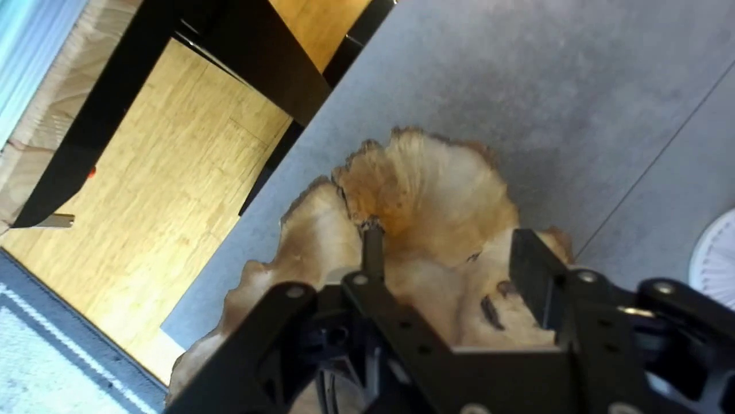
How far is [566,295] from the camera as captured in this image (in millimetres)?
115

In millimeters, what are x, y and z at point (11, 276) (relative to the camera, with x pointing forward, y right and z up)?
(1276, -1087, -203)

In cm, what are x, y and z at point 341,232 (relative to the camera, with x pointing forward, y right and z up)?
(29.3, -2.1, -1.6)

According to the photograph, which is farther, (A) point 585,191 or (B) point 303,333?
(A) point 585,191

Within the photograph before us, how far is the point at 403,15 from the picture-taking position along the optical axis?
329mm

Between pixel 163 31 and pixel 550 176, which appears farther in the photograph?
pixel 163 31

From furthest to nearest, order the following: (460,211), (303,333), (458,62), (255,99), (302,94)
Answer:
(255,99), (302,94), (458,62), (460,211), (303,333)

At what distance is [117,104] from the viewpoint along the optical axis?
0.41 m

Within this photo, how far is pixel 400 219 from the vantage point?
297 mm

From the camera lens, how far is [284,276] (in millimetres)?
304

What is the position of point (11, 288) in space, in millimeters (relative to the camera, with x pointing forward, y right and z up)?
(1273, -1085, -239)

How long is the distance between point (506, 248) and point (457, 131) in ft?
0.33

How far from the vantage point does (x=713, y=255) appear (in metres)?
0.29

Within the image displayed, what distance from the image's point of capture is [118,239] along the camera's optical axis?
4.102 ft

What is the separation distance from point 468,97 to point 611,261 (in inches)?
6.34

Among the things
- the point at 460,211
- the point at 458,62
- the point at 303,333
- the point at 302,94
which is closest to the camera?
the point at 303,333

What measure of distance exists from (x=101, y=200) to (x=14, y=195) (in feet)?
3.34

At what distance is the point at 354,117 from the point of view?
0.33m

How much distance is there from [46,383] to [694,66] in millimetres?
1653

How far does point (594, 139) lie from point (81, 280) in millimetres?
1430

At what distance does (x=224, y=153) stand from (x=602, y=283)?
1.21 m

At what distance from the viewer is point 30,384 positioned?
1.26 m
